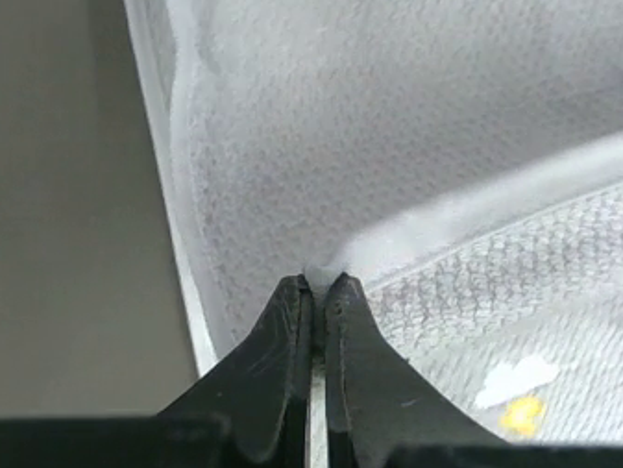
For this image, determine the depth of the spot at pixel (331,365).
A. 5.5 centimeters
B. 9.9 centimeters
C. 18.0 centimeters
Answer: B.
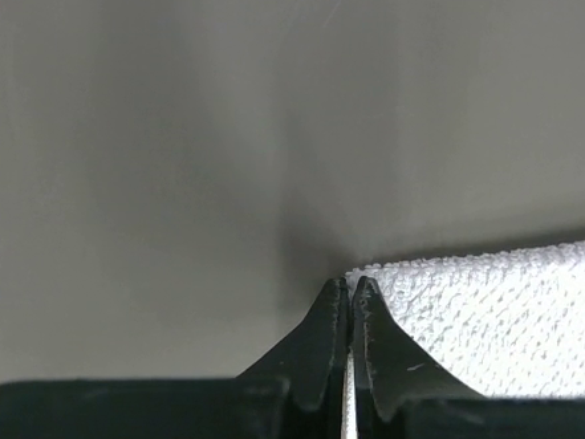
For this image, determine the depth of the spot at pixel (177,44).
A. 50.0 centimeters
B. 12.0 centimeters
C. 24.5 centimeters
Answer: B.
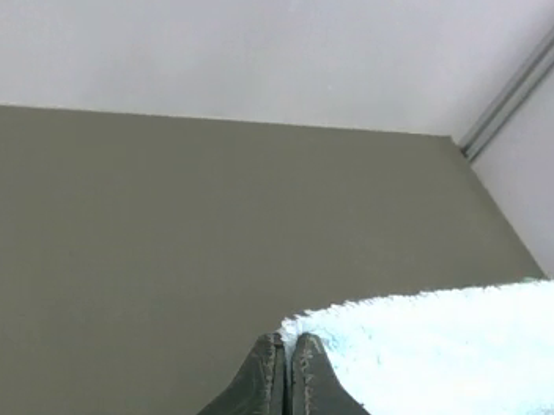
For this image, determine the depth of the spot at pixel (310,80).
A. 176.8 centimeters
B. 80.9 centimeters
C. 37.0 centimeters
Answer: B.
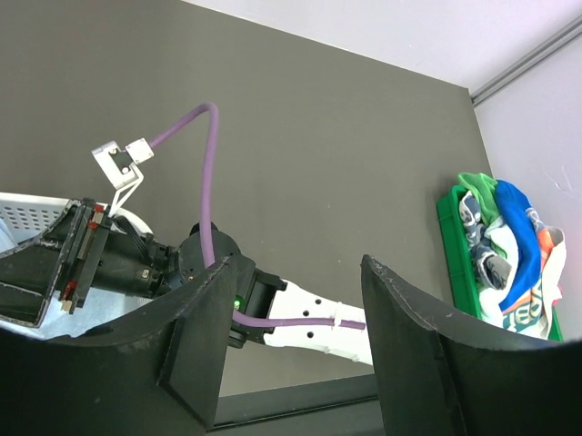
For this image, determine the depth of the spot at pixel (181,174).
A. 35.7 centimeters
B. 56.9 centimeters
C. 144.5 centimeters
D. 90.7 centimeters
Answer: B.
